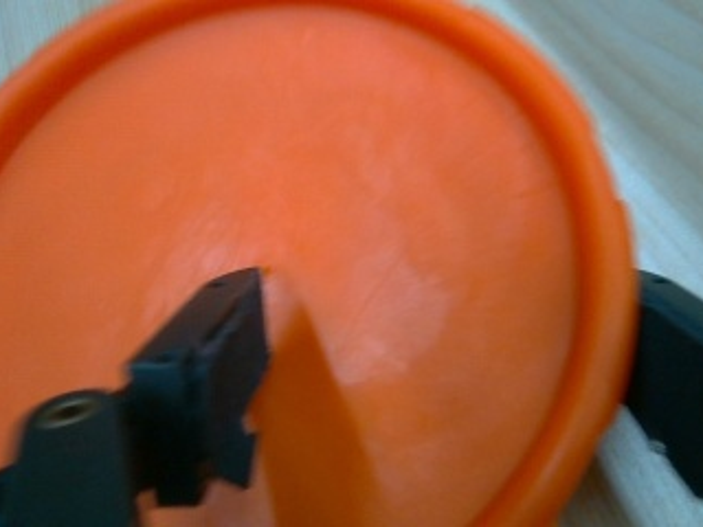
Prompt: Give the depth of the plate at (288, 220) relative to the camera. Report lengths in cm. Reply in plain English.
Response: From where the picture was taken, the plate at (288, 220) is about 10.6 centimetres away.

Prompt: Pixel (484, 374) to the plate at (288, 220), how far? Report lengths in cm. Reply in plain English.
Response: As the crow flies, pixel (484, 374) to the plate at (288, 220) is 5.2 centimetres.

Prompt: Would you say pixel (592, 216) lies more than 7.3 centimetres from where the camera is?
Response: Yes

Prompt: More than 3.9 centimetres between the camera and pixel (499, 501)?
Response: Yes

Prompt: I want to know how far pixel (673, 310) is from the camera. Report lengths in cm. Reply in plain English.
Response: Pixel (673, 310) appears at a camera distance of 7.0 centimetres.

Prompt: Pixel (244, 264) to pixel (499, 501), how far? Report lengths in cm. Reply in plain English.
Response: The estimated distance from pixel (499, 501) to pixel (244, 264) is 6.7 centimetres.

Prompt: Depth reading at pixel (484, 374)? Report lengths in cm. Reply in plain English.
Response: The depth at pixel (484, 374) is 8.7 centimetres.

